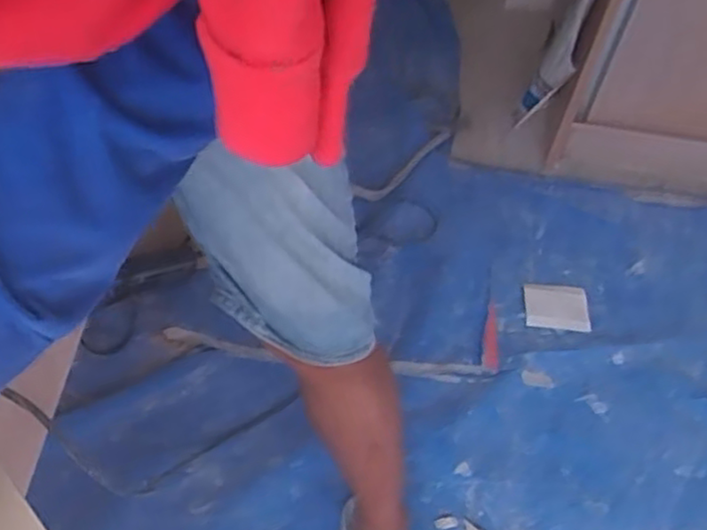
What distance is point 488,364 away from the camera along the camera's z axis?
119.6cm

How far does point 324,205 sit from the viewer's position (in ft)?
1.956

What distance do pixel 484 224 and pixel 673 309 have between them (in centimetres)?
38.0

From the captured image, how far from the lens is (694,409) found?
118.2 cm

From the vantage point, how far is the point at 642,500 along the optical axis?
1083 mm

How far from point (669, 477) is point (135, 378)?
0.924m

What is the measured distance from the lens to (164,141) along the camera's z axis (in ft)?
1.009

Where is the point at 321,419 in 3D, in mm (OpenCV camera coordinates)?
(-39, 180, 774)

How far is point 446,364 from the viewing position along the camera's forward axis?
1.211m

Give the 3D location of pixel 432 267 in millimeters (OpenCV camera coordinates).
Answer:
(147, 16, 1381)

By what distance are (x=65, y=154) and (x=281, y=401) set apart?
2.766 feet

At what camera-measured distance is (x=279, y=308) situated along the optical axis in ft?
1.957

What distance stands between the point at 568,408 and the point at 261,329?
725 millimetres

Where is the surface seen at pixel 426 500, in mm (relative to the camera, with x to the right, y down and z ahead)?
(110, 366, 1041)

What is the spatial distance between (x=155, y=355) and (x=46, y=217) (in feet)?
3.321

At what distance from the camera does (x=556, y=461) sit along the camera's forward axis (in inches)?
43.13

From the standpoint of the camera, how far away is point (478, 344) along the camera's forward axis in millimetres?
1232
